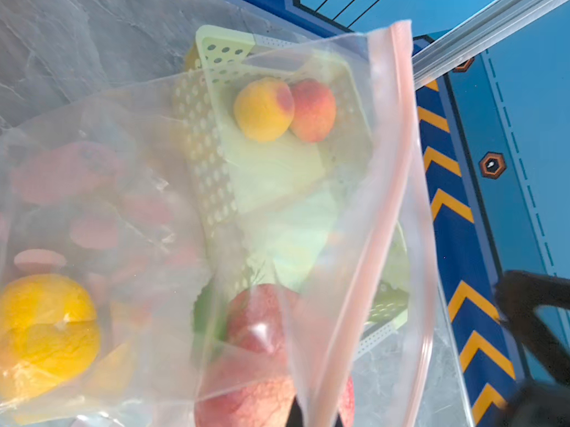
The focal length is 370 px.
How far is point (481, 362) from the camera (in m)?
0.646
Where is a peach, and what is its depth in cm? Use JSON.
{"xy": [308, 116], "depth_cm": 39.0}
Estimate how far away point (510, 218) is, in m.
0.625
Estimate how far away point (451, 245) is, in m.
0.694
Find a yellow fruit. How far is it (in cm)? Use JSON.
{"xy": [40, 345], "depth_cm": 23.2}
